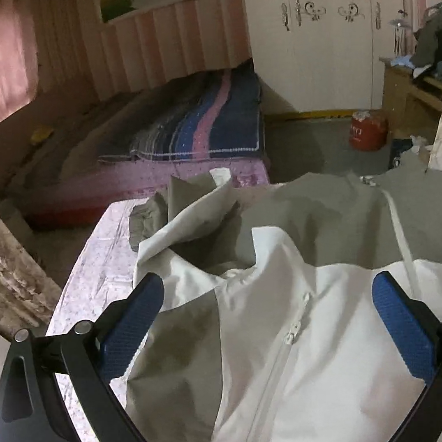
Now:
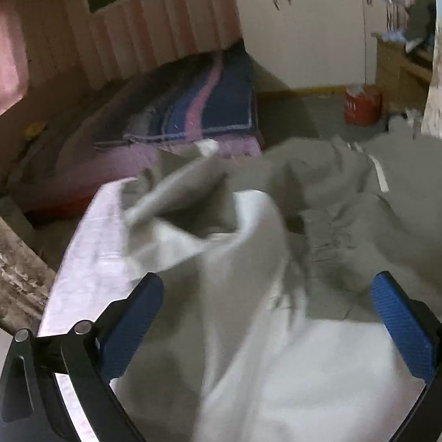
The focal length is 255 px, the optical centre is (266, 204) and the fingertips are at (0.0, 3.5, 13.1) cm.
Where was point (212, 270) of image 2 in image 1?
[227, 306]
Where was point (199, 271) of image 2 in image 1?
[213, 307]
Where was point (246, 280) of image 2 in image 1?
[260, 314]
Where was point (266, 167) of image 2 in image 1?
[281, 203]
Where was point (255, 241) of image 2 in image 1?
[272, 277]
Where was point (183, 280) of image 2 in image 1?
[197, 316]
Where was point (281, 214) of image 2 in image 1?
[297, 250]
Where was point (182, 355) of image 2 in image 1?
[196, 386]
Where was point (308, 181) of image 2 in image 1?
[323, 217]
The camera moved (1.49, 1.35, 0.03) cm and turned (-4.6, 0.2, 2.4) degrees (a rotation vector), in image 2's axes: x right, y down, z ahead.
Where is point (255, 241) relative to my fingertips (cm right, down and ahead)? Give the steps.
In image 1: (272, 277)
Lens distortion: small
With the camera's turn undone = (272, 277) rotated by (4.6, -0.2, -2.4) degrees = (274, 255)
Disparity in x = 274 - 255 = 19 px
Pixels from centre = 274 - 266 = 8 px
Depth = (focal length * move right - pixels from centre * move ahead) / disparity = (255 * 1.49 - 8 * 0.03) / 19 = (379.95 - 0.24) / 19 = 379.71 / 19 = 20.0 cm
Right of the camera = (x - centre x) * depth / focal length = (255 - 266) * 20.0 / 255 = -0.9 cm
Down from the camera = (y - centre y) * depth / focal length = (241 - 204) * 20.0 / 255 = 2.9 cm
From the fingertips = (right, down, depth) - fingertips = (-0.9, 2.9, 20.0) - (0.0, 3.5, 13.1) = (-0.9, -0.6, 6.9) cm
Between the fingers? no
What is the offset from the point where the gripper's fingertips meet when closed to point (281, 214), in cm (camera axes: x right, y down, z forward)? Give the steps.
In image 1: (297, 250)
Lens distortion: too large to triangulate
Depth by eye ~ 21.9 cm
Right of the camera = (x - centre x) * depth / focal length = (281 - 266) * 21.9 / 255 = 1.3 cm
Down from the camera = (y - centre y) * depth / focal length = (214 - 204) * 21.9 / 255 = 0.9 cm
From the fingertips = (right, down, depth) - fingertips = (1.3, 0.9, 21.9) - (0.0, 3.5, 13.1) = (1.3, -2.6, 8.8) cm
Between the fingers? no
